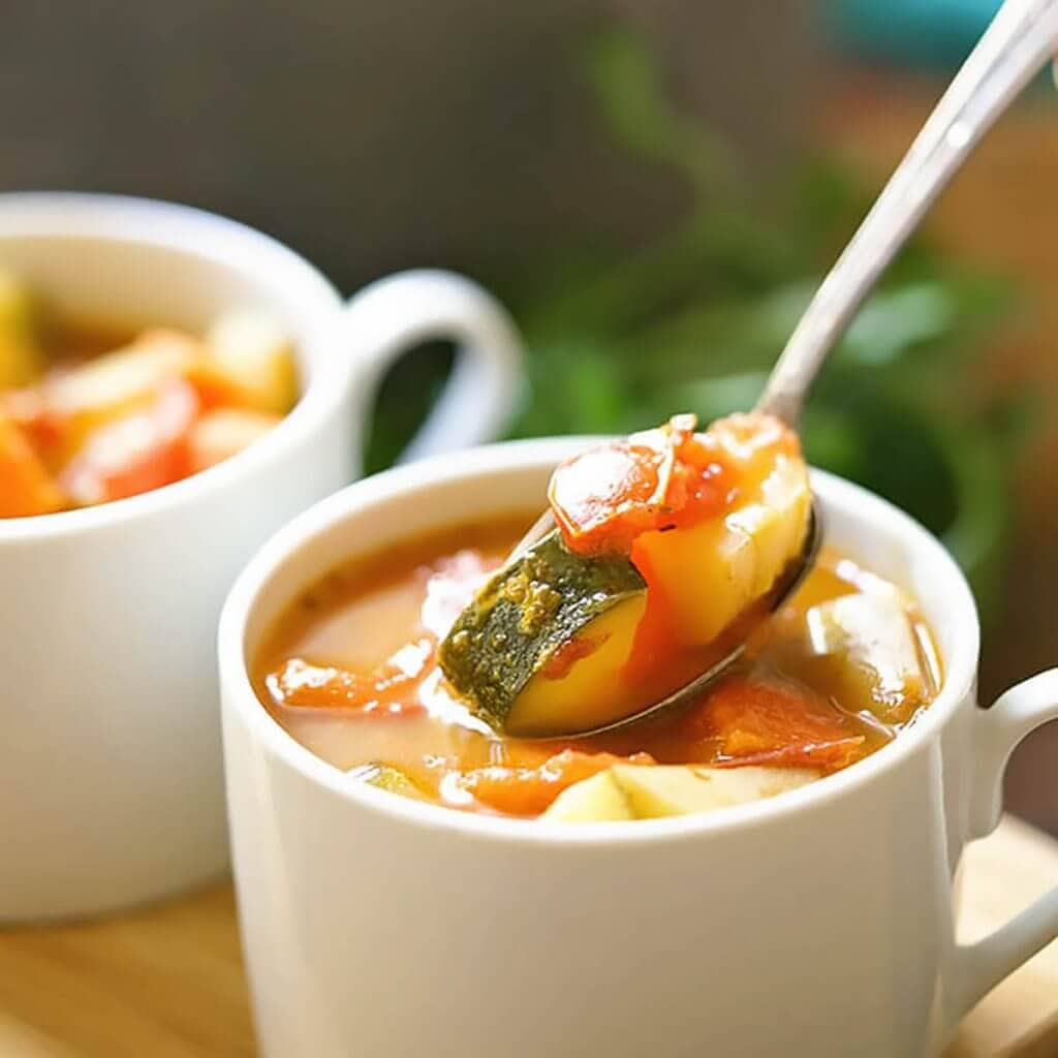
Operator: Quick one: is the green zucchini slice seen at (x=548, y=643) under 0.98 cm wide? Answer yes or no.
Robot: No
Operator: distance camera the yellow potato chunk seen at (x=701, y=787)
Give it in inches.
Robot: Its depth is about 13.6 in.
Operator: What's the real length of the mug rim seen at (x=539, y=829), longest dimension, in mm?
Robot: Around 89 mm long.
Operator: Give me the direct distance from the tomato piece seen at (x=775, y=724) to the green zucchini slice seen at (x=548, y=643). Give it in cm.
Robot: Best guess: 2.9 cm.
